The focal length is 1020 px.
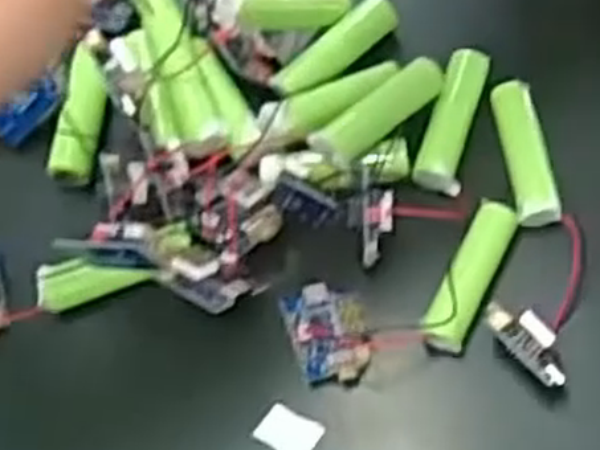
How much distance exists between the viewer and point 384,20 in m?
0.37

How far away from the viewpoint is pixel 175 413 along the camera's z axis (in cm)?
48.6

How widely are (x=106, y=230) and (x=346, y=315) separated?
7.7cm

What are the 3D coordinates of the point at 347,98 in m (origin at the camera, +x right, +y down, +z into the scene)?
(0.017, -0.043, 0.353)

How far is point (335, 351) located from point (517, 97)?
0.360 ft

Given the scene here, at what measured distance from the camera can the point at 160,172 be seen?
13.27 inches

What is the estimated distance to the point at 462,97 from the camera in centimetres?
34.8

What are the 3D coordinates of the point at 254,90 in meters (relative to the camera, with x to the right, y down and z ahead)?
(-0.014, -0.047, 0.368)

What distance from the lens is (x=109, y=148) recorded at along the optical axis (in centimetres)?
35.8

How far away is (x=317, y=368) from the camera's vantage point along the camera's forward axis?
32.3cm

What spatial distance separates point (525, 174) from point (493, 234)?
3.1 cm

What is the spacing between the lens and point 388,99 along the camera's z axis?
1.128ft

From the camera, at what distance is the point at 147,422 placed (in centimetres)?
47.8

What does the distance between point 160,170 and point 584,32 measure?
0.19 m

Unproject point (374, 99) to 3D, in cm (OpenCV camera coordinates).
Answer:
(2.6, -4.2, 34.3)

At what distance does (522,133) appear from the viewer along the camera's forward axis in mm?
350
